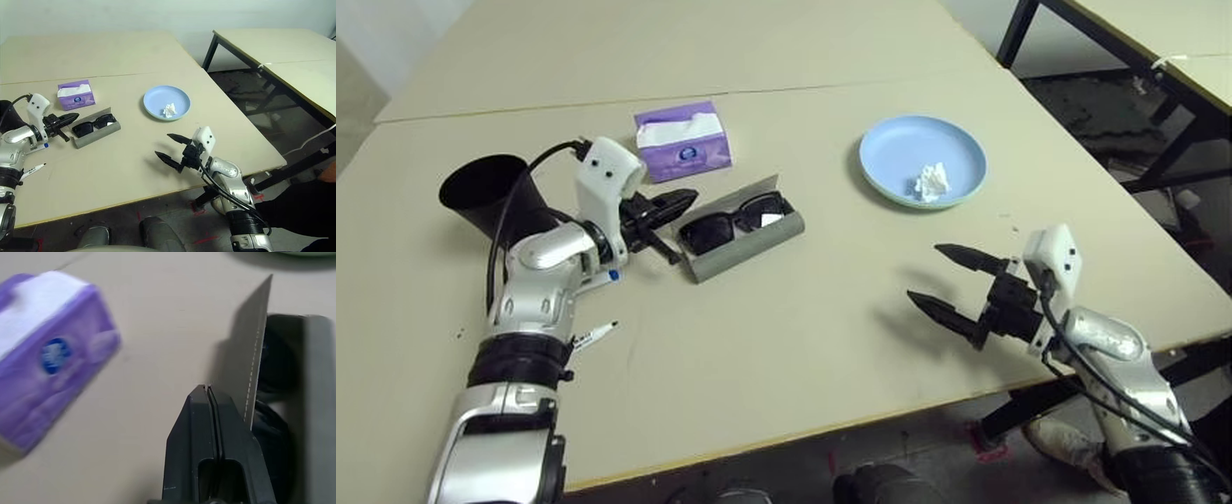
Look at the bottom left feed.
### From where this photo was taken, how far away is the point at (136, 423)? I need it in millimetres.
I'd estimate 188 mm.

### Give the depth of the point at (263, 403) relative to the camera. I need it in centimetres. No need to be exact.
Approximately 17 cm.

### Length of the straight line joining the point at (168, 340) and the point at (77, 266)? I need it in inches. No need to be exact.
roughly 9 in

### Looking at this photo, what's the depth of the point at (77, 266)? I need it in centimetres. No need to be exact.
Close to 37 cm.

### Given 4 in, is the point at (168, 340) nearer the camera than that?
no

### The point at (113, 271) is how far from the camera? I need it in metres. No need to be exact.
That's 0.34 m.

